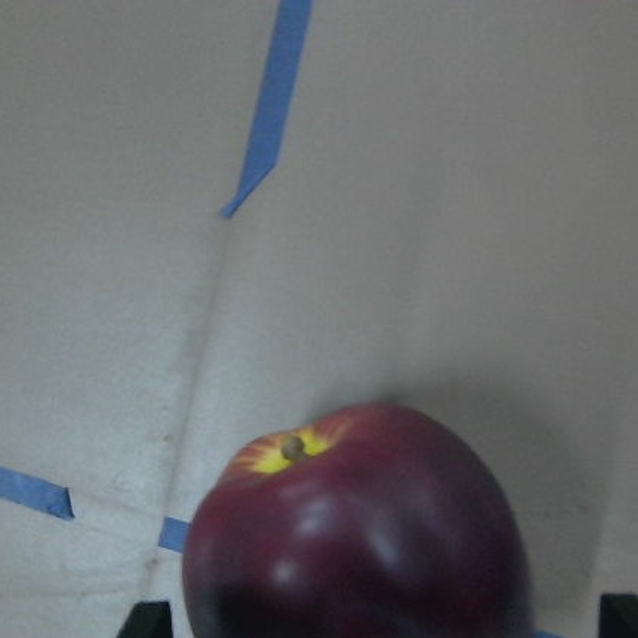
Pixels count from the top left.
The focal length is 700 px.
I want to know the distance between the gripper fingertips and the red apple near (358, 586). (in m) Right now, the red apple near (358, 586) is 0.009 m from the gripper tips.
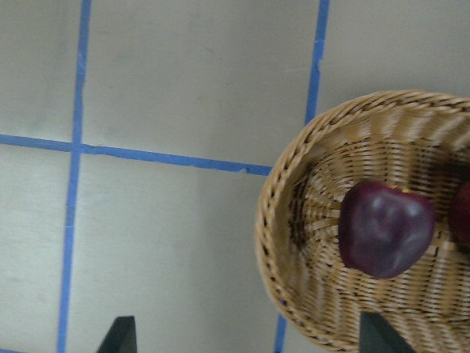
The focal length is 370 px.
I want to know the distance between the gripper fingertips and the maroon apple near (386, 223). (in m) Right now, the maroon apple near (386, 223) is 0.194 m from the gripper tips.
